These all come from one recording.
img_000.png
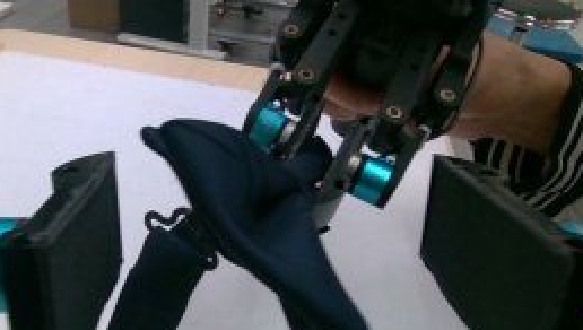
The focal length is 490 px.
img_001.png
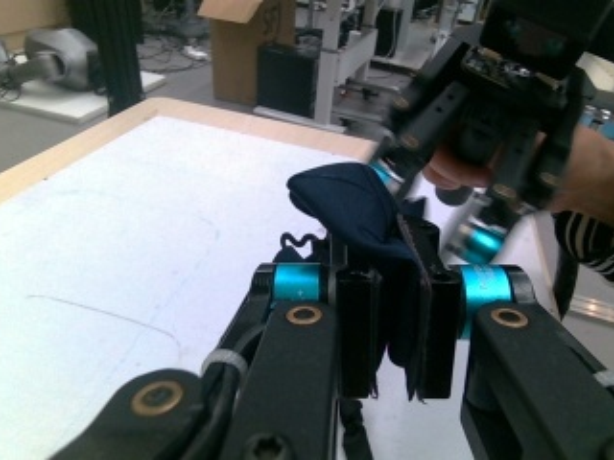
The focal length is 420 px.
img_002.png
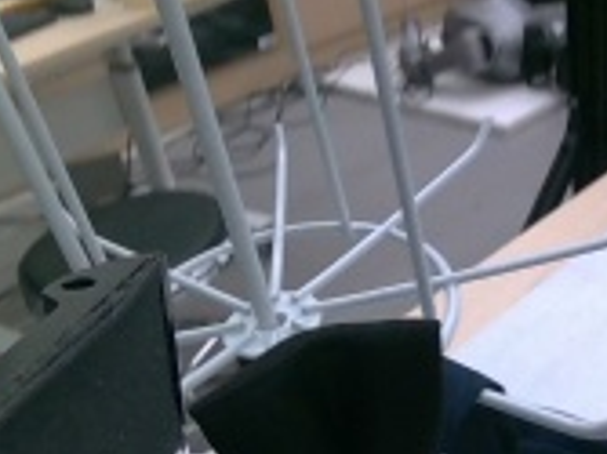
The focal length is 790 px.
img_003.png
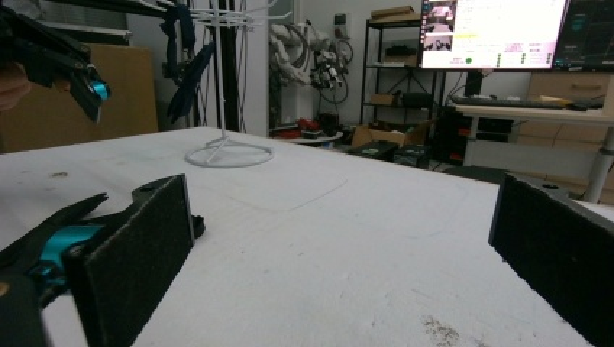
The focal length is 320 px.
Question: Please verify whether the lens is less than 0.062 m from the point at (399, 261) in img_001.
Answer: No

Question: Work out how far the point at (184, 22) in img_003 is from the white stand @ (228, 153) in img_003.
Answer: Close to 0.207 m.

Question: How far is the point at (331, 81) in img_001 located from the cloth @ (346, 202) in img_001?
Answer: Close to 2.025 m.

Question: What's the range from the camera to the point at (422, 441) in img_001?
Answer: Roughly 0.247 m from the viewpoint.

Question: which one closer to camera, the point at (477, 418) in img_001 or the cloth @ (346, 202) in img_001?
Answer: The point at (477, 418) in img_001 is the nearer one.

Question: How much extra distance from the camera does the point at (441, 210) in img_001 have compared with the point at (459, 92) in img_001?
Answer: That's about 0.270 m.

